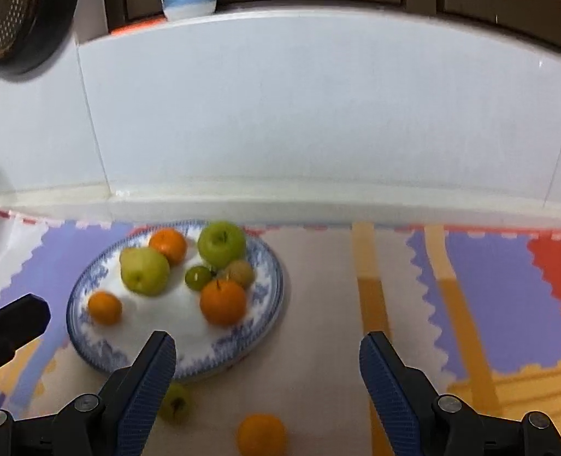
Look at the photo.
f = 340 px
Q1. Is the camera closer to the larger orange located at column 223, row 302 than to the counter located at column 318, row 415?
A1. No.

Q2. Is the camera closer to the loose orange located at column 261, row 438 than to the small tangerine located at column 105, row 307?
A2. Yes.

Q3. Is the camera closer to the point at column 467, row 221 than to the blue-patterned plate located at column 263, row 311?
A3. No.

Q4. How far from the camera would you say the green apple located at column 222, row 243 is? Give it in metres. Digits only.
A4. 0.320

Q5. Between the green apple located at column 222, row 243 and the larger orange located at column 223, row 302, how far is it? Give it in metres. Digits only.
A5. 0.069

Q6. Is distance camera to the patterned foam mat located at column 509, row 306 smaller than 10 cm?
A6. No.

